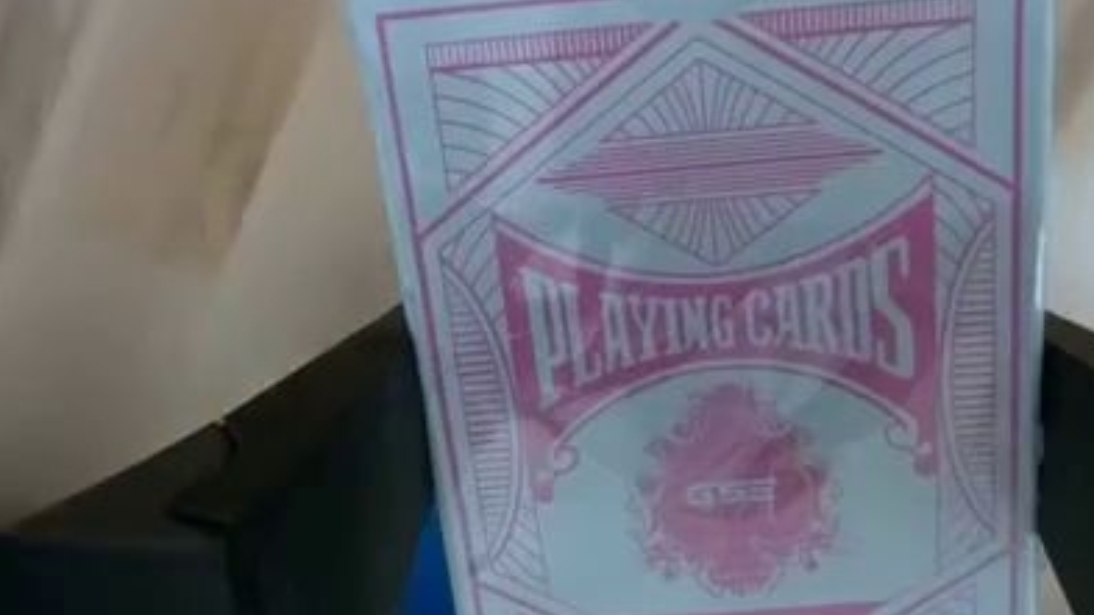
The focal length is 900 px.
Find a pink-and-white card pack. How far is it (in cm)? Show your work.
Pixel: (727, 299)
Edge pixels: (405, 300), (1039, 300)
Apparent size = 1039 - 405 = 634 px
True size ≈ 6.5 cm
Distance = focal length · true size / apparent size = 900 · 6.5 / 634 = 9.2 cm
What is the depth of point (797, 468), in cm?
9.8
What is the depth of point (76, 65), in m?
0.192
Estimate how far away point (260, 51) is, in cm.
20.1
